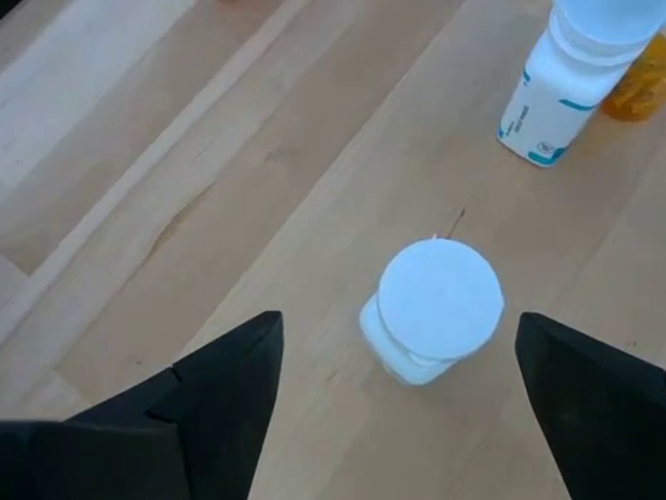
**Question:** Figure out whether the white bottle at column 436, row 306 lies left or right of the hand.
a. right
b. left
**Answer:** a

**Question:** Would a 63 mm advance of the TCP along its approach vector fall short of the white bottle at column 436, row 306?
a. No
b. Yes
**Answer:** a

